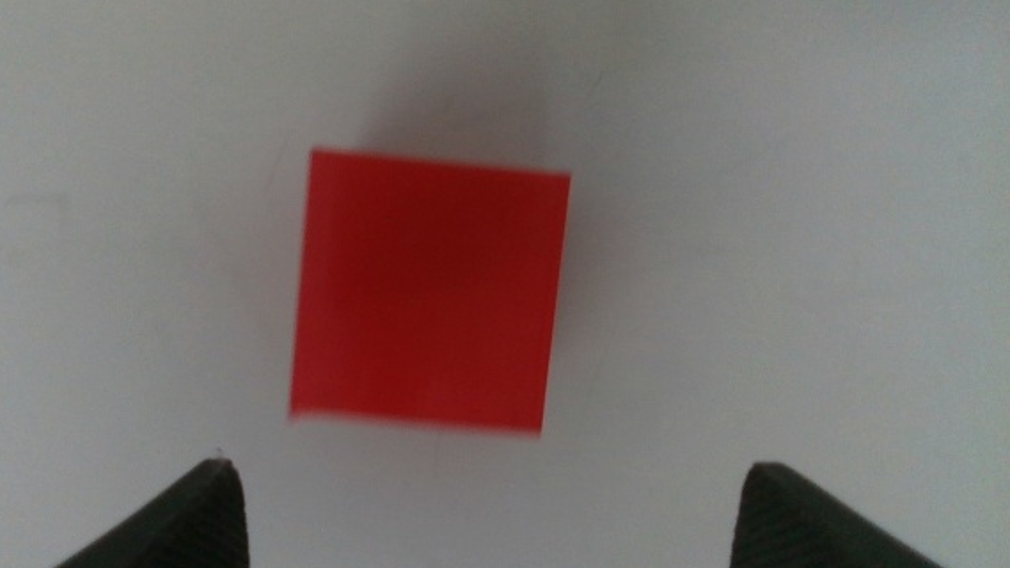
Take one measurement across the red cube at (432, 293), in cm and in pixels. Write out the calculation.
Physical size ≈ 5.0 cm
Opposite edges: (298, 282), (555, 304)
Size in the image = √((555 − 298)² + (304 − 282)²) = 258 px
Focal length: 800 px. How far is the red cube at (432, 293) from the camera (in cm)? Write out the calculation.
Distance from the camera = focal length × physical size ÷ size in the image = 800 × 5.0 ÷ 258 = 15.5 cm
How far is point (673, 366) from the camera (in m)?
0.204
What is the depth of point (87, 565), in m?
0.085
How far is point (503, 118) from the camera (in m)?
0.195
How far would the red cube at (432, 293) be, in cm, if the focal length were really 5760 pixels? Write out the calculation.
Distance from the camera = focal length × physical size ÷ size in the image = 5760 × 5.0 ÷ 258 = 111.6 cm
